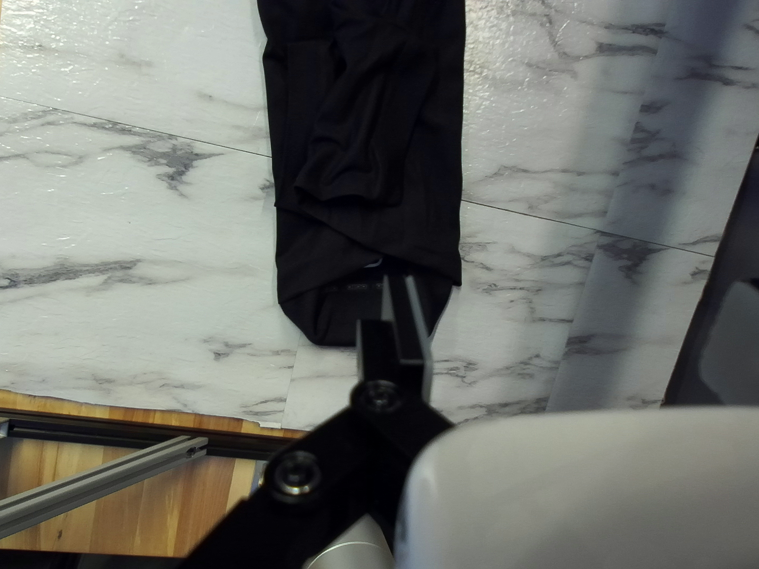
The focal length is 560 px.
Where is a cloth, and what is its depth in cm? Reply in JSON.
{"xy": [363, 56], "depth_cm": 47.8}
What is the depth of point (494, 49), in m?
0.55
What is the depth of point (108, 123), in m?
0.50
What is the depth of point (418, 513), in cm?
7.1
